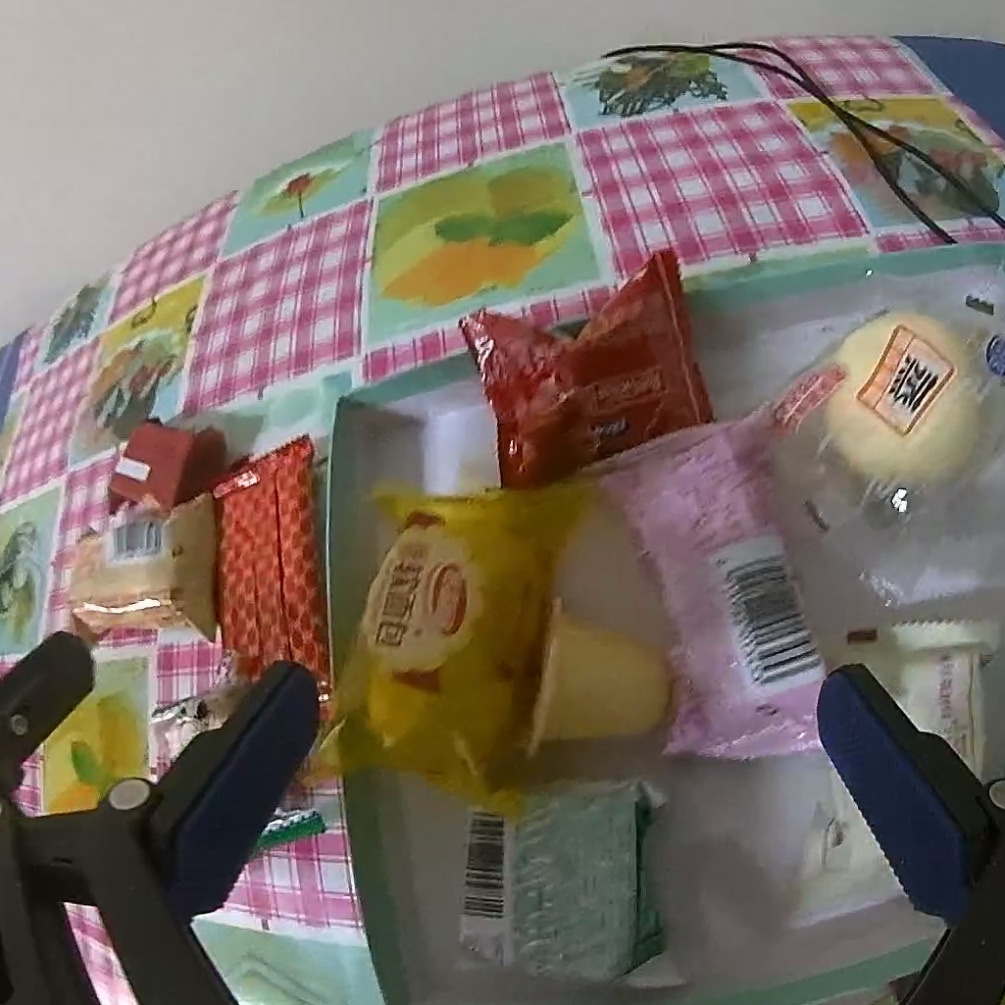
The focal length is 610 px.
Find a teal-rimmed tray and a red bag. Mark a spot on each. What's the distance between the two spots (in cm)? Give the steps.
Teal-rimmed tray: pixel (978, 533), depth ~ 17.5 cm
Red bag: pixel (602, 387), depth ~ 18.3 cm
Gap in the image plane ~ 14.1 cm
Depth gap = 18.3 - 17.5 = 0.8 cm
Total distance = sqrt(gap in the image plane**2 + depth gap**2) = sqrt(14.1**2 + 0.8**2) = 14.1 cm
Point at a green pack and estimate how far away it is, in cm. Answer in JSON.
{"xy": [563, 887], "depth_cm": 14.0}
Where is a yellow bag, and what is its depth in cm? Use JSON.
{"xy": [445, 613], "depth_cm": 15.6}
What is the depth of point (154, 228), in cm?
38.3
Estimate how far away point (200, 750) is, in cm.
7.3
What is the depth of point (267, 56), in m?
0.295
